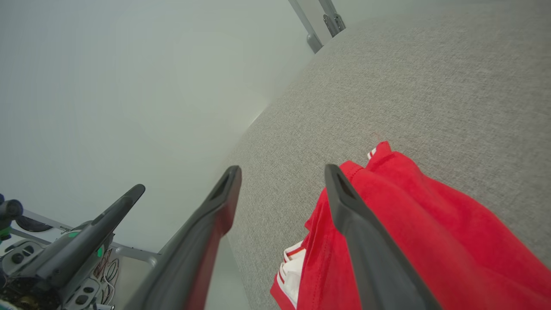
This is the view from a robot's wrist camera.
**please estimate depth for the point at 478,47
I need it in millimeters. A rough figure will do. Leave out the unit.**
201

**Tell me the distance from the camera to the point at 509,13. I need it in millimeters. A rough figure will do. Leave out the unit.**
195

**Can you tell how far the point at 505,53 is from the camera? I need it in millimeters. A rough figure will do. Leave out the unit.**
178

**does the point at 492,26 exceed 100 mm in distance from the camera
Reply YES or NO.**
YES.

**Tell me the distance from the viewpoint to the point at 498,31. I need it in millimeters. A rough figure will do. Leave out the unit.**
193

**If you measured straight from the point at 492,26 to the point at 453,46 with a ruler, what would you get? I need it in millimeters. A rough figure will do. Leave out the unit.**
36

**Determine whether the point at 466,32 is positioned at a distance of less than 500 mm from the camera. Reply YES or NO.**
YES.

